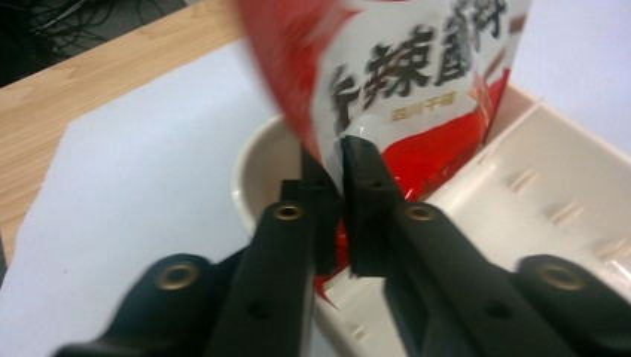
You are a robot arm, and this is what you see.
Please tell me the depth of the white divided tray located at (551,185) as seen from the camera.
About 16.5 cm.
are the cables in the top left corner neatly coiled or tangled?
loose and tangled
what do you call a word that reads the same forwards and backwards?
a palindrome
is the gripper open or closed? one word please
closed
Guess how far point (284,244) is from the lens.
About 6.5 cm.
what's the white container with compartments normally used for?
it's normally used for holding and sorting small items in separate sections.
